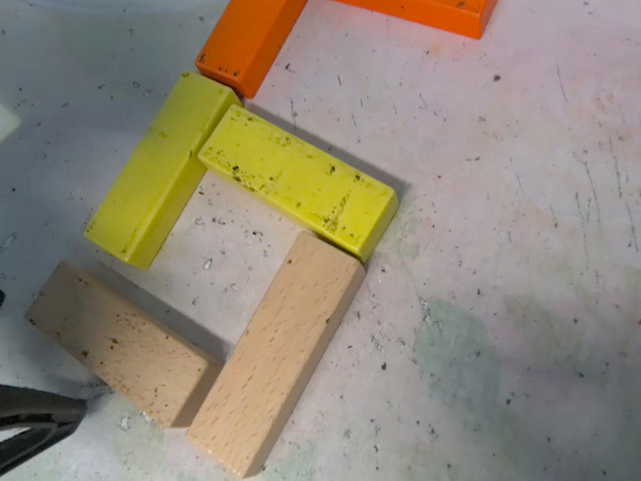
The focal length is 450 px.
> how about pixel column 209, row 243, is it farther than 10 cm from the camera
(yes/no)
yes
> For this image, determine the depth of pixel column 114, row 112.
26.4 cm
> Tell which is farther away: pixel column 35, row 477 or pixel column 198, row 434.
pixel column 35, row 477
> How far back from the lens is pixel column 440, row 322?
17.7 cm
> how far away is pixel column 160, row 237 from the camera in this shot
22.5 cm
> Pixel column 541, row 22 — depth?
20.9 cm
